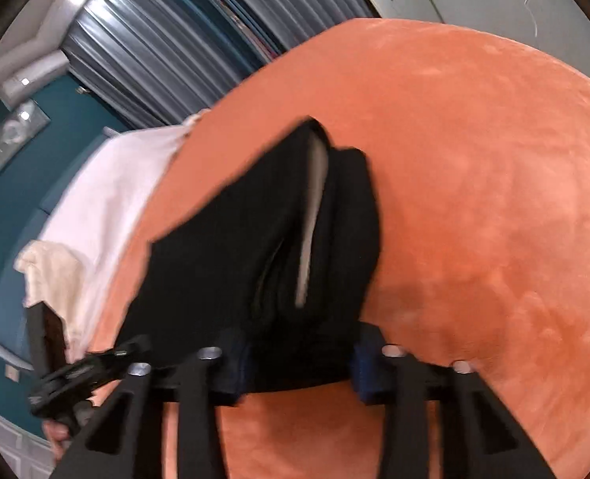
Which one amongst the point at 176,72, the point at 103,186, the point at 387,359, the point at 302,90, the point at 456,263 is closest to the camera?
the point at 387,359

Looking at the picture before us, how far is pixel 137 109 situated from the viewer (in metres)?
1.75

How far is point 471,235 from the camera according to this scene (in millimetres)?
109

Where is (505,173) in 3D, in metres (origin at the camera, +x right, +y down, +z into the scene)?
(0.134, -0.043, 0.107)

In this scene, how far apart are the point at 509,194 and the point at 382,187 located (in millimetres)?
93

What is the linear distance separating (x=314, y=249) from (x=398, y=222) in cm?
5.7

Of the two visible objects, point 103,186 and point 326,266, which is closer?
point 326,266

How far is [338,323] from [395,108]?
0.717 feet

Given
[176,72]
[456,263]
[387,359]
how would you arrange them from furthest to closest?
[176,72], [456,263], [387,359]

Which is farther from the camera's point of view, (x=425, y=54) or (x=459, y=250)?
(x=425, y=54)

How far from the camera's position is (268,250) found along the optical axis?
16.1cm

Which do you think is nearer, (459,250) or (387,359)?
(387,359)

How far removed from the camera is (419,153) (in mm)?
162

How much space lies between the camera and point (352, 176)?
0.18 metres

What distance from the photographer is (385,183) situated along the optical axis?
0.17 meters

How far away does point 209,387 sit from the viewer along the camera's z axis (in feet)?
0.21

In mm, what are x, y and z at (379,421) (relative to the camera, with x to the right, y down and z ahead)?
(41, 90, 90)

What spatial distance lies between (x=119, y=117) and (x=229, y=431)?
9.194 feet

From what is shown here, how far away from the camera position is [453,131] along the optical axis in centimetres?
15.1

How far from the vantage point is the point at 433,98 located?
0.606ft

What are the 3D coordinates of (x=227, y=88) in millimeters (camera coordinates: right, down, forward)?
(-563, -1241, 1672)

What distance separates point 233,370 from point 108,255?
900 millimetres

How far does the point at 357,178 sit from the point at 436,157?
64mm
